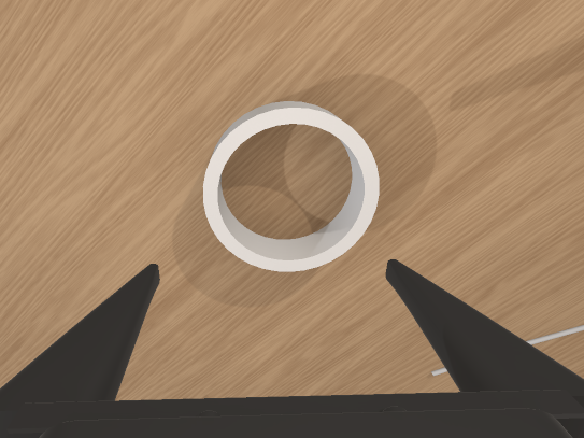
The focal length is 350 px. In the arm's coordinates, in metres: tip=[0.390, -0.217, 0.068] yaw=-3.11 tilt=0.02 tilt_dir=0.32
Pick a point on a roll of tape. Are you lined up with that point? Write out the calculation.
Roll of tape: at (312, 243)
Where the gripper would land: (264, 186)
Offset right in the image ≈ 0.028 m
Offset up in the image ≈ -0.032 m
Image right, in the arm's axes = (cos(yaw), sin(yaw)) = (cos(-3.11), sin(-3.11)) = (-1.000, -0.032)
Image up, in the arm's axes = (-sin(yaw), cos(yaw)) = (0.032, -1.000)
Move = offset right × image right + offset up × image up = 0.028 × (-1.000, -0.032) + (-0.032) × (0.032, -1.000) = (-0.029, 0.031) m
Target = tip + move = (0.390, -0.217) + (-0.029, 0.031) = (0.361, -0.186) m
Distance to move = √((-0.029)² + 0.031²) = 0.042 m
Lined up (within 0.02 m)? 0.042 ≥ 0.02, so no
